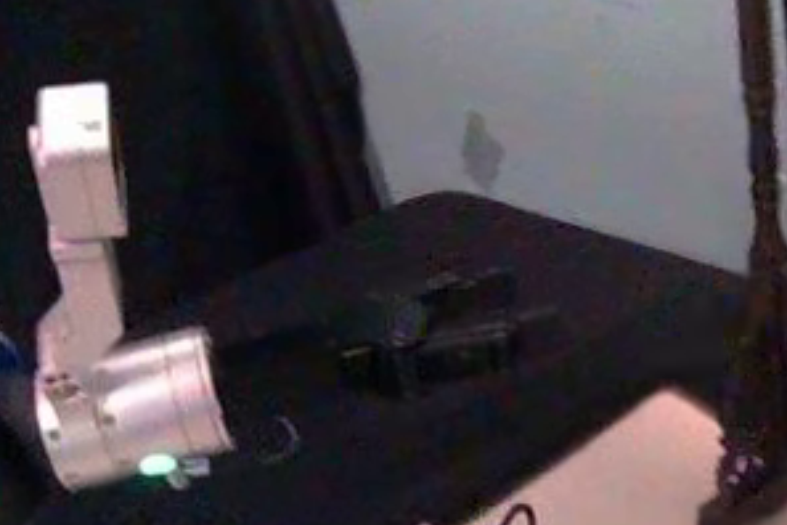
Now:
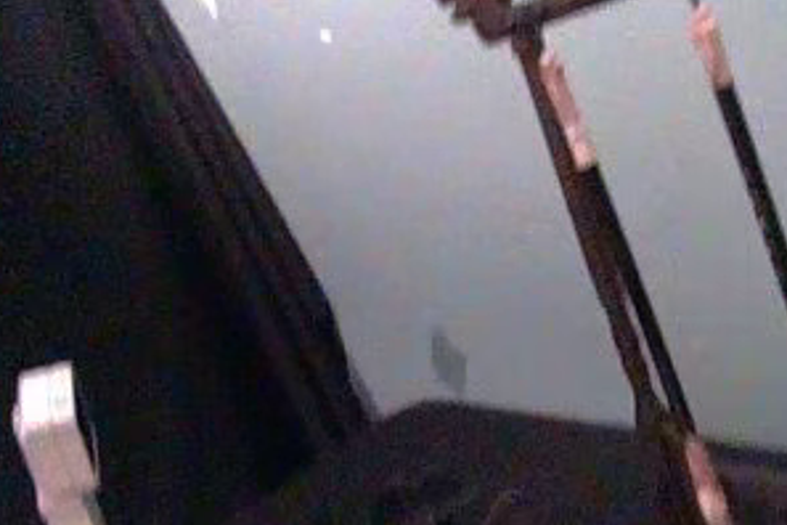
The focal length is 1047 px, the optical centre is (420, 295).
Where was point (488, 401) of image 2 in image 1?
[520, 202]
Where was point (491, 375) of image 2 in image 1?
[531, 174]
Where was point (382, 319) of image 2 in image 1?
[415, 95]
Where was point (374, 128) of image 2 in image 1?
out of view
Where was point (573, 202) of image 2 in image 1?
out of view
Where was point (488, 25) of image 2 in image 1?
out of view
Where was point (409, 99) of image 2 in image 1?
out of view
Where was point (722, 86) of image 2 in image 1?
out of view
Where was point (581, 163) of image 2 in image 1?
out of view
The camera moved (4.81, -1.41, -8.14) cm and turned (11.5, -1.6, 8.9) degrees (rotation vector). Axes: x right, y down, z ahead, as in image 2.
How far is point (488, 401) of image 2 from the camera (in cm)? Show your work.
In image 1: (520, 202)
Lens distortion: small
With the camera's turn undone = (520, 202) rotated by (-11.5, 1.6, -8.9) degrees = (550, 395)
Shift in x = 550 - 488 = 62 px
Pixels from centre = 550 - 420 = 130 px
Depth = (focal length * move right - pixels from centre * move ahead) / shift = (1047 * 4.81 - 130 * (-8.14)) / 62 = (5036.07 - (-1058.2)) / 62 = 6094.27 / 62 = 98.3 cm
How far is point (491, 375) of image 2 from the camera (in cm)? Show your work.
In image 1: (531, 174)
Lens distortion: small
With the camera's turn undone = (531, 174) rotated by (-11.5, 1.6, -8.9) degrees = (556, 366)
Shift in x = 556 - 491 = 65 px
Pixels from centre = 556 - 420 = 136 px
Depth = (focal length * move right - pixels from centre * move ahead) / shift = (1047 * 4.81 - 136 * (-8.14)) / 65 = (5036.07 - (-1107.04)) / 65 = 6143.11 / 65 = 94.5 cm
